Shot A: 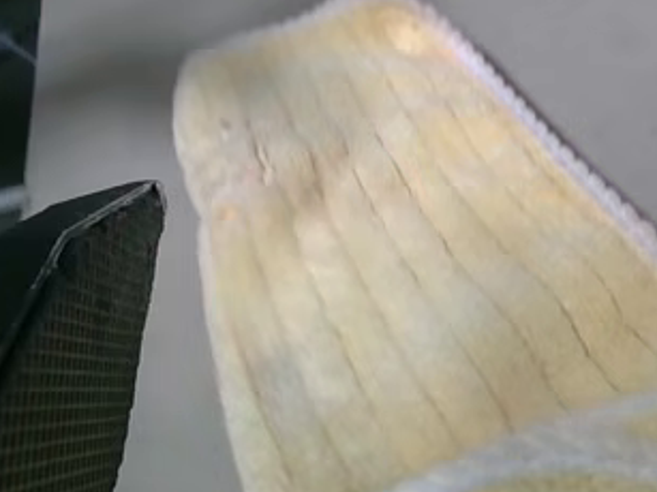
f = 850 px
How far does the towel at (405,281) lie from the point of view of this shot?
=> 0.232 m
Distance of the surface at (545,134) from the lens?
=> 0.259 m
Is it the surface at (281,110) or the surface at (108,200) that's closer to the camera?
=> The surface at (108,200)
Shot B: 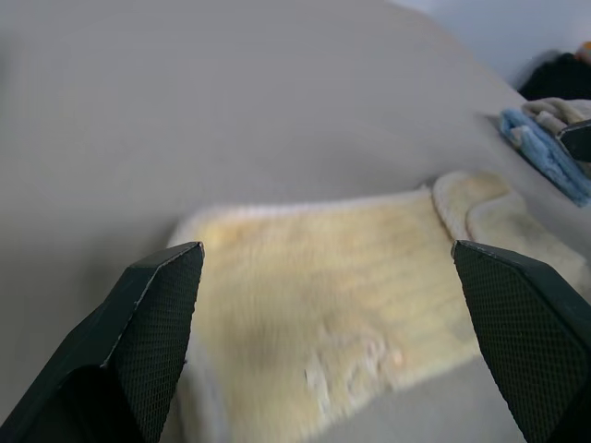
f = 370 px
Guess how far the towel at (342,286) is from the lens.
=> 0.195 m
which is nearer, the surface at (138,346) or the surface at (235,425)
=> The surface at (138,346)
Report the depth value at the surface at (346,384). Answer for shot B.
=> 0.161 m
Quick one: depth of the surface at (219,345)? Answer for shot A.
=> 0.245 m
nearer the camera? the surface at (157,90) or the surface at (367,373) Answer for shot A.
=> The surface at (367,373)
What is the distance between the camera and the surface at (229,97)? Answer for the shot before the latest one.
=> 0.321 m
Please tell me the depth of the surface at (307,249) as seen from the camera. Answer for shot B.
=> 0.202 m
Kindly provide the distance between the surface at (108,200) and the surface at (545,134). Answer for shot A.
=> 0.192 m
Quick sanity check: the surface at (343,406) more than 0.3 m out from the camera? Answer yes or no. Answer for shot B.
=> No
